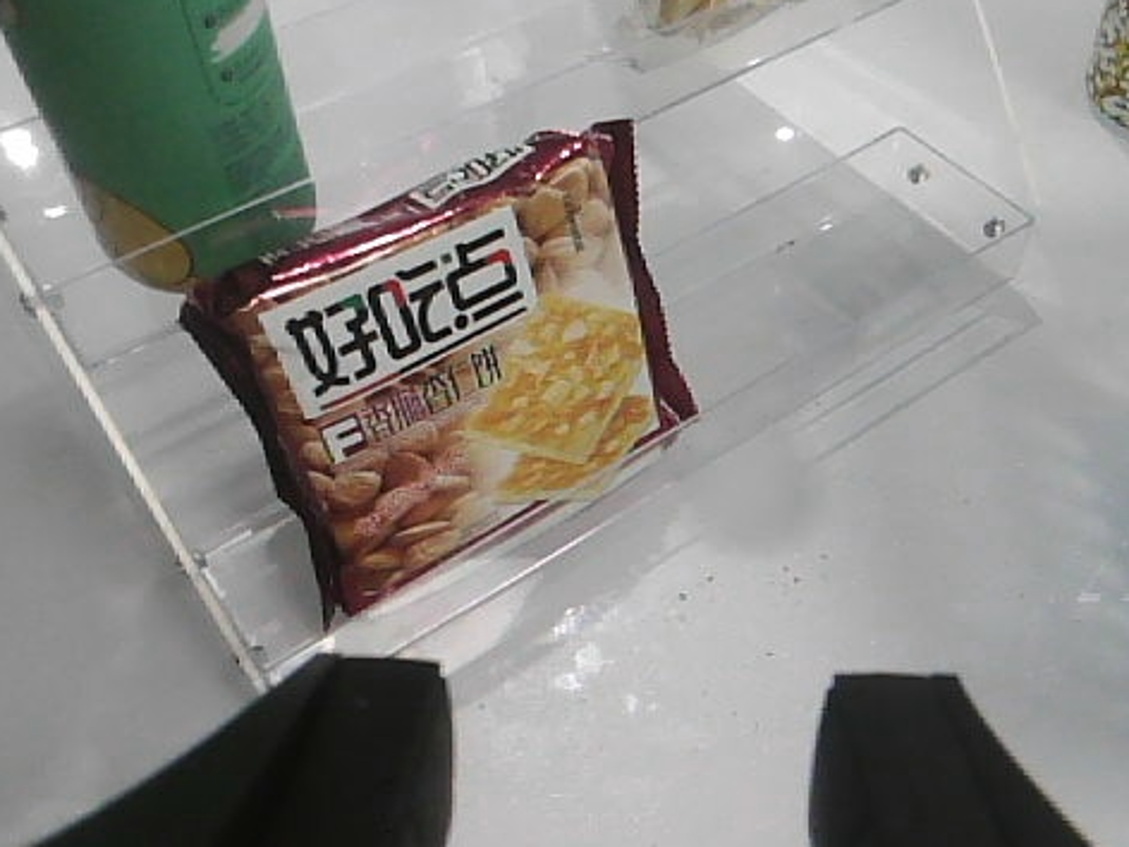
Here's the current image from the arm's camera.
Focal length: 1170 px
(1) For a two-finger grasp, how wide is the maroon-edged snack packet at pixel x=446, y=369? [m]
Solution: roughly 0.134 m
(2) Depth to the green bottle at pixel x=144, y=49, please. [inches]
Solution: roughly 11.4 in
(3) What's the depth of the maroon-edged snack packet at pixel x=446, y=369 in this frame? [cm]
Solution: roughly 35.1 cm
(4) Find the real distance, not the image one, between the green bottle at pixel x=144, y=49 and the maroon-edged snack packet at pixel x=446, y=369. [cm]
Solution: roughly 11.4 cm
